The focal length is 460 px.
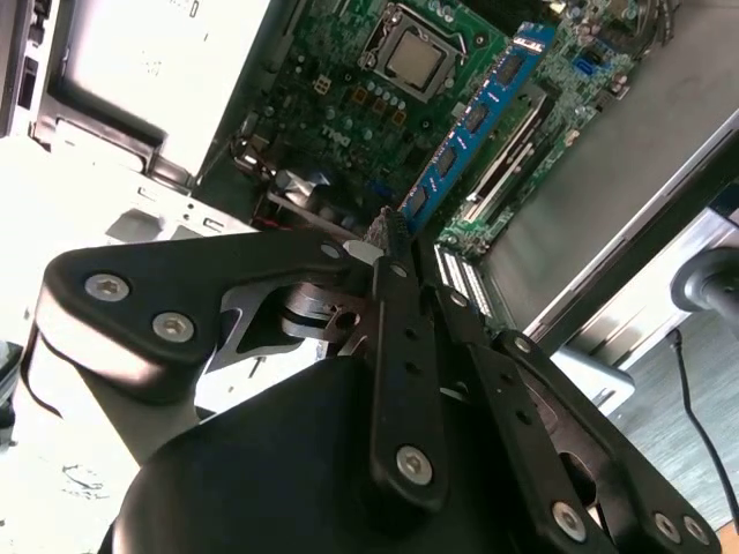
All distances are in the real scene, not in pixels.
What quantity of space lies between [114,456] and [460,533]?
0.05 metres

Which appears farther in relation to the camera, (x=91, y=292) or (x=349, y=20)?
(x=349, y=20)

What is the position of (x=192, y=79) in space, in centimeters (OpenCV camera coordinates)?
(-8.9, -9.8, 23.0)

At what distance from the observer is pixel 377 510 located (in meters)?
0.06

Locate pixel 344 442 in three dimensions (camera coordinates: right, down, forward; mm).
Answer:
(-4, 27, 73)

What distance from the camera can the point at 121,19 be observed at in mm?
214

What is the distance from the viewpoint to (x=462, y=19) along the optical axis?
0.34m

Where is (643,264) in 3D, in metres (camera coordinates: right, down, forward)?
(0.170, -0.005, 0.279)

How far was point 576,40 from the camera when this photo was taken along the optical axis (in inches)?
13.76

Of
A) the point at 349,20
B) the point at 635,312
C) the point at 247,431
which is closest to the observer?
the point at 247,431

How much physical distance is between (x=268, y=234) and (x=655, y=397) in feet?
6.91

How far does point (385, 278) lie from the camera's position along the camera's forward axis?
0.382ft

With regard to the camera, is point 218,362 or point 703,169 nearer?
point 218,362

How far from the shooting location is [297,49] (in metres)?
0.35

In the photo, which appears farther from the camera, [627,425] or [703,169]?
[627,425]

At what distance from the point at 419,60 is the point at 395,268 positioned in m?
0.28

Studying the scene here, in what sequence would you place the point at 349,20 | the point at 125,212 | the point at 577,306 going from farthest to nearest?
the point at 125,212 → the point at 349,20 → the point at 577,306

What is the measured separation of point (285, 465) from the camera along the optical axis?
0.07 metres

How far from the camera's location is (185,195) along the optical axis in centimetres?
25.2

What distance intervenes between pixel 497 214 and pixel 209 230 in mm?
265

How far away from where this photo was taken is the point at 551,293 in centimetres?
34.2

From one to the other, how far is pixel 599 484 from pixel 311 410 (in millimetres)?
65
